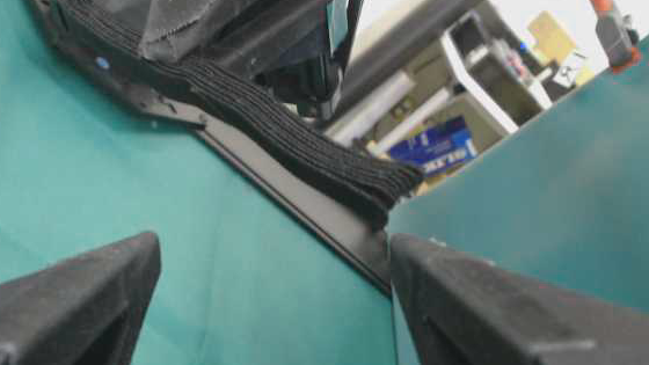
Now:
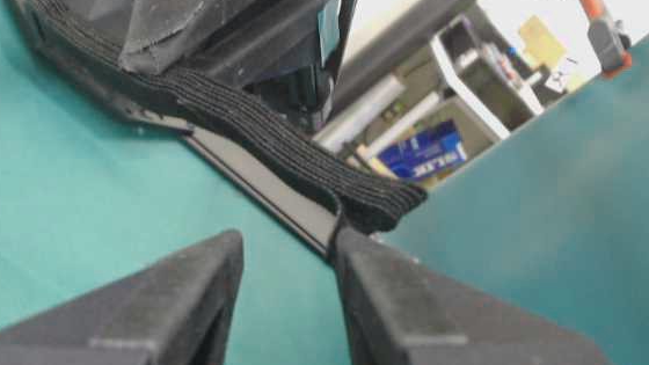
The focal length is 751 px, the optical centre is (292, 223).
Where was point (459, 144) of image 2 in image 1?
[469, 140]
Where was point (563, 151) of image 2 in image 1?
[571, 145]
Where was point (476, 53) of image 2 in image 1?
[486, 49]
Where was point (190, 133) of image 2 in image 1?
[203, 127]
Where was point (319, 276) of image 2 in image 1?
[329, 268]
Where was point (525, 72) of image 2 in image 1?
[536, 68]
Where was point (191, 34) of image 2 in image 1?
[206, 24]
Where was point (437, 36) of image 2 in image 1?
[447, 32]
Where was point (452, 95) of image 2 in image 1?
[462, 91]
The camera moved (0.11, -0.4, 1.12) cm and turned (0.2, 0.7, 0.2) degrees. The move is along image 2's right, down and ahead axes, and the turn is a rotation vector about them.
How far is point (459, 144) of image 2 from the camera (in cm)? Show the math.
Match in image 1: (469, 140)
Lens distortion: small
With the camera's turn undone = (469, 140) rotated by (-0.2, -0.7, -0.2) degrees = (459, 142)
Parallax in y = 142 - 144 = -2 px, too small to triangulate
Estimated depth ≈ 275.7 cm
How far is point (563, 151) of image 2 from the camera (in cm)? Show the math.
Match in image 1: (571, 145)
Lens distortion: small
With the camera's turn undone = (571, 145) rotated by (-0.2, -0.7, -0.2) degrees = (560, 147)
Parallax in y = 147 - 151 = -4 px, too small to triangulate
Estimated depth ≈ 76.3 cm
